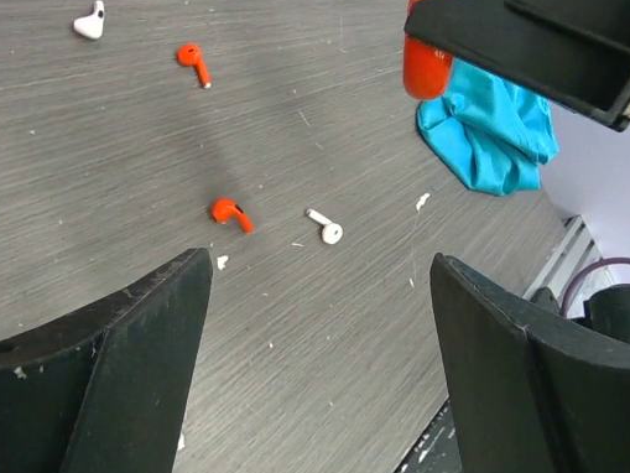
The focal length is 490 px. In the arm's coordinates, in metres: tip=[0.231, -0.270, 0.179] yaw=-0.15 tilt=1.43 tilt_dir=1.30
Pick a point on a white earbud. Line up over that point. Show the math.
White earbud: pixel (87, 25)
Going straight down, the gripper lands at: (132, 351)
Gap right in the picture ~ -0.071 m
Gap up in the picture ~ 0.183 m
Picture right, in the arm's axes = (cos(yaw), sin(yaw)) = (cos(-0.15), sin(-0.15)) = (0.989, -0.149)
Picture up, in the arm's axes = (-sin(yaw), cos(yaw)) = (0.149, 0.989)
Move = gap right * picture right + gap up * picture up = -0.071 * (0.989, -0.149) + 0.183 * (0.149, 0.989) = (-0.043, 0.192) m
Goal = tip + move = (0.231, -0.270) + (-0.043, 0.192) = (0.188, -0.078) m
Distance to move = sqrt((-0.043)**2 + 0.192**2) = 0.197 m
Lined up to begin with (within 0.02 m)? 0.197 >= 0.02, so no
